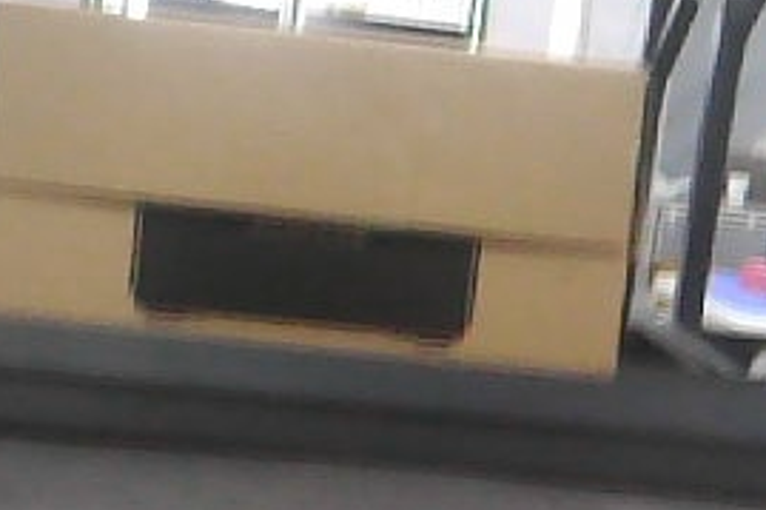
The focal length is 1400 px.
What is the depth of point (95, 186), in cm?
92.8
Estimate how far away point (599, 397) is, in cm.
95.6
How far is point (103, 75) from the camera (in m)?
0.915
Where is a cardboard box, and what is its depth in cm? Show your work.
Position in the image: (209, 178)
Edge pixels: (288, 341), (319, 40)
Size in the image = sqrt((319 - 288)^2 + (341 - 40)^2) = 303 px
Actual size: about 20.2 cm
Distance from the camera = focal length * actual size / size in the image = 1400 * 20.2 / 303 = 93.3 cm
